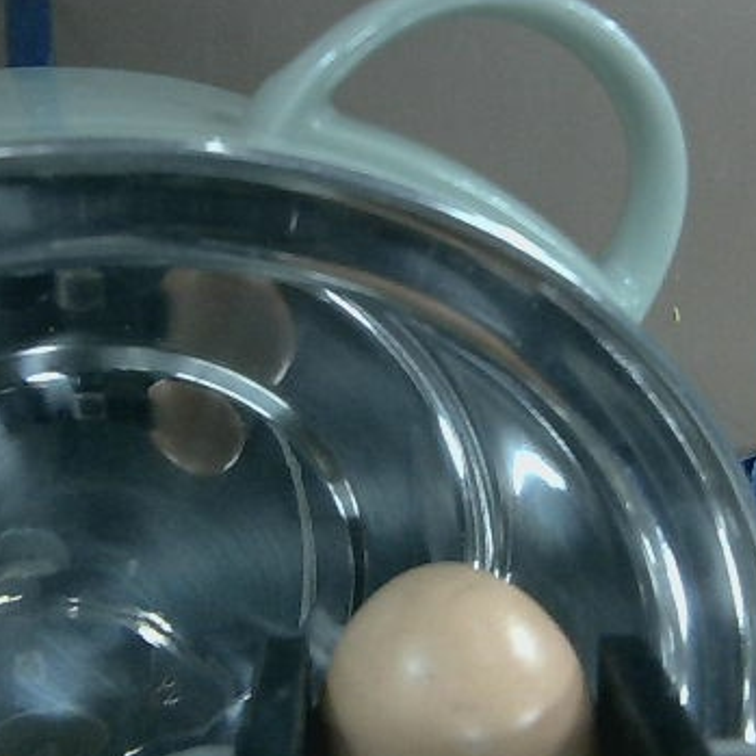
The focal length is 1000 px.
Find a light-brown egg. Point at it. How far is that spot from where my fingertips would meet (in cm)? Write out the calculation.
Where the fingertips would meet: pixel (451, 701), depth ≈ 16.0 cm
Light-brown egg: pixel (455, 689), depth ≈ 13.5 cm
Forward = object depth − fingertip depth = 13.5 − 16.0 = -2.5 cm
Right of the fingertips ≈ -0.1 cm
Down from the fingertips ≈ -1.1 cm
Straight-line distance = √(forward² + right² + down²) = √((-2.5)² + (-0.1)² + (-1.1)²) = 2.7 cm
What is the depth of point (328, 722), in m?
0.14
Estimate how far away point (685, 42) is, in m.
0.29
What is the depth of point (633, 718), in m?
0.13
